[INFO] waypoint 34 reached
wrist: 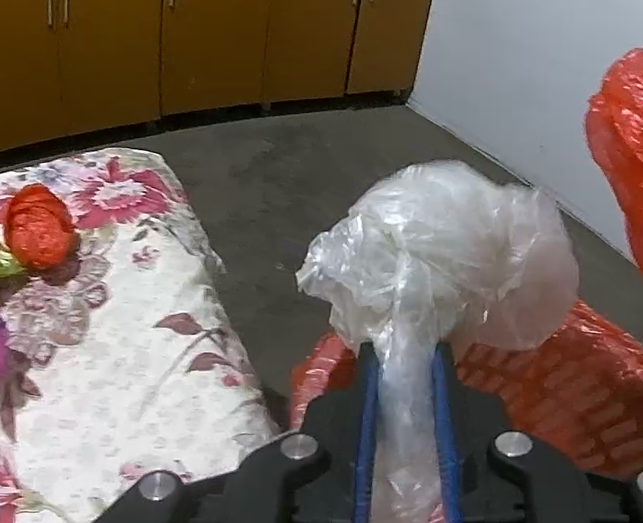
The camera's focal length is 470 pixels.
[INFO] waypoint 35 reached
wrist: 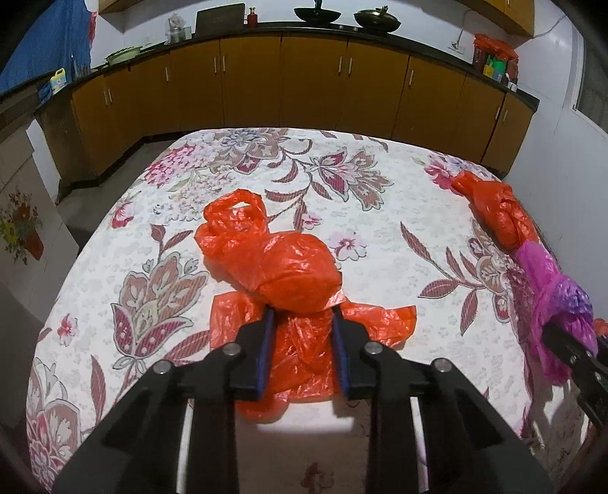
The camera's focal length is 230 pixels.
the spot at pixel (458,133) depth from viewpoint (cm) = 122.7
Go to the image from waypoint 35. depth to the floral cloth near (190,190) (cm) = 20.7
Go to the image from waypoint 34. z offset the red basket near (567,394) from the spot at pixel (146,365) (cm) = 7.6
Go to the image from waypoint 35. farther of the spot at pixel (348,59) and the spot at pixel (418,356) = spot at pixel (348,59)
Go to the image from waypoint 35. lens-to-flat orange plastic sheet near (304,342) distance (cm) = 10.1
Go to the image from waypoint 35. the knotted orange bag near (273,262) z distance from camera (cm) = 10.3
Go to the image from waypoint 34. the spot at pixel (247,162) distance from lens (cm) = 154.5
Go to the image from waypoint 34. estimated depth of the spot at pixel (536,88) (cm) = 144.8
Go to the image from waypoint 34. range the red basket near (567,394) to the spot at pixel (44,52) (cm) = 170.1
